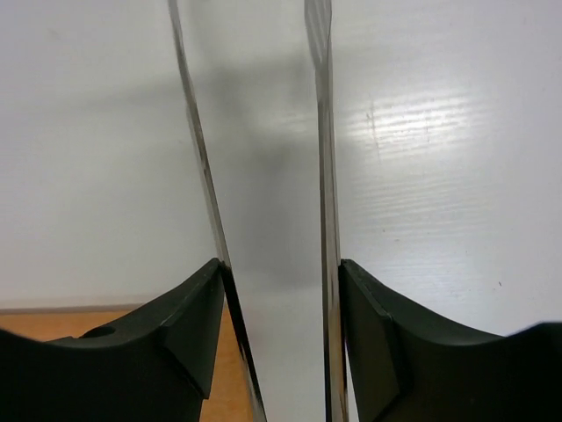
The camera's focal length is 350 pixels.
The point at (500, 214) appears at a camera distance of 22.1 centimetres.
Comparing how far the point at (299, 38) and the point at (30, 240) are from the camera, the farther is the point at (30, 240).
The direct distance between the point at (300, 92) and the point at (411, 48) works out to 6.9 centimetres.
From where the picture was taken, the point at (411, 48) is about 20.1 centimetres away.
